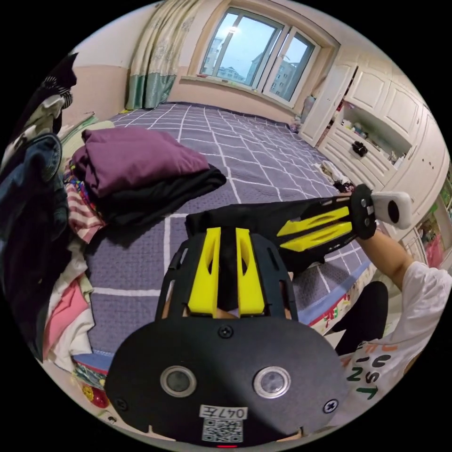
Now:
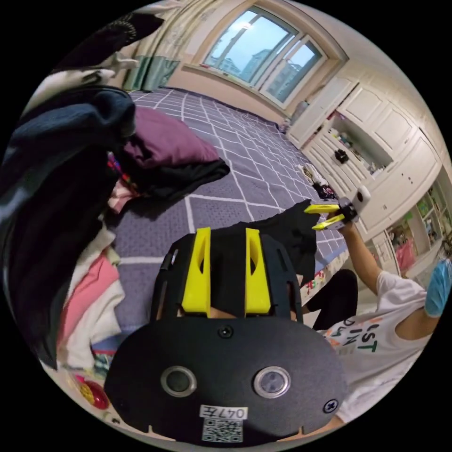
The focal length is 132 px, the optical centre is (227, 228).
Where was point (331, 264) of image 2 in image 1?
[360, 280]
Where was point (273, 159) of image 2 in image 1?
[286, 160]
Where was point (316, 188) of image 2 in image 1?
[338, 187]
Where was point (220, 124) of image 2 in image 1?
[223, 130]
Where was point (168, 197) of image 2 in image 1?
[137, 223]
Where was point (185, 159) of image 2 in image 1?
[149, 176]
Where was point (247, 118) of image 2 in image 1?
[255, 122]
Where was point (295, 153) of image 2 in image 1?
[310, 151]
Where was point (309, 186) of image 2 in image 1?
[330, 186]
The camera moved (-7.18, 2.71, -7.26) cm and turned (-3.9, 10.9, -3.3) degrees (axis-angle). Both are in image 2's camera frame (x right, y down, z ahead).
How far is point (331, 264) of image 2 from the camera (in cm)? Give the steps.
In image 1: (360, 280)
Lens distortion: too large to triangulate
Depth by eye ≈ 52.5 cm
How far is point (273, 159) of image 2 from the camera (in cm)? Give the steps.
In image 1: (286, 160)
Lens distortion: too large to triangulate
Depth by eye ≈ 83.0 cm
